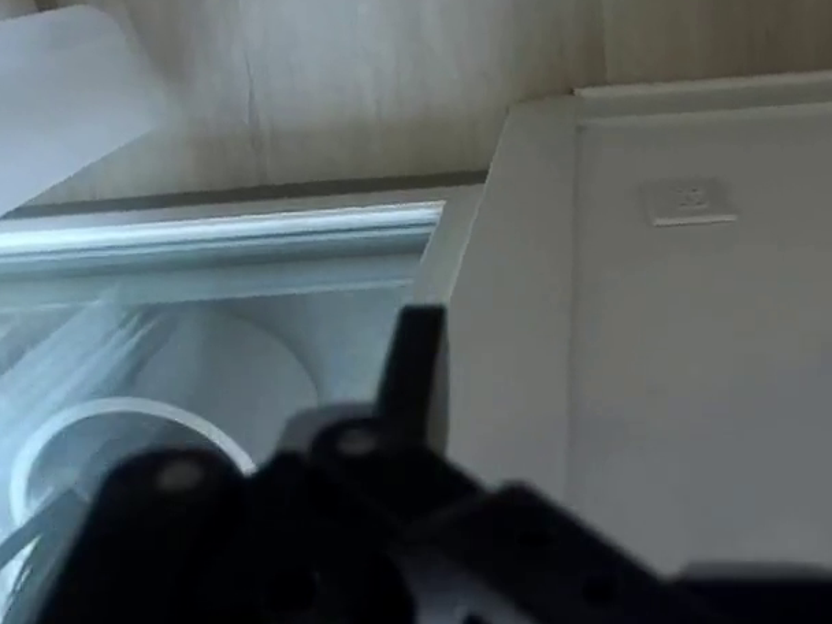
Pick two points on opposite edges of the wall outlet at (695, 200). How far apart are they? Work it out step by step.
Actual size ~ 7.2 cm
Opposite edges: (643, 204), (729, 199)
Size in pixels = sqrt((729 - 643)**2 + (204 - 199)**2) = 86 px
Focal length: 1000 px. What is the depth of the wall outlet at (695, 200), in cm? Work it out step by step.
Depth = focal length * actual size / size in pixels = 1000 * 7.2 / 86 = 83.7 cm
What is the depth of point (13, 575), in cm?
113.4
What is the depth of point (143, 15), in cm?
125.5
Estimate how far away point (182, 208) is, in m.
1.33
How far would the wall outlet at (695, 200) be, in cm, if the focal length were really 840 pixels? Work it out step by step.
Depth = focal length * actual size / size in pixels = 840 * 7.2 / 86 = 70.3 cm
